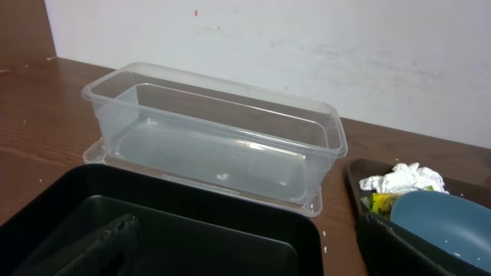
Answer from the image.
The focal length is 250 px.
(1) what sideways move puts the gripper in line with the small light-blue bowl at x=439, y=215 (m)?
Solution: Probably 0.251 m right.
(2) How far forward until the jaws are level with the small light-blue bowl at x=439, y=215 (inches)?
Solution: Close to 6.8 in.
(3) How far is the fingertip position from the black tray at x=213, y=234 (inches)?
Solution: Something like 7.8 in.
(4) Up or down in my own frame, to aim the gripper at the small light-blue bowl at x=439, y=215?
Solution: It's down in the gripper's frame.
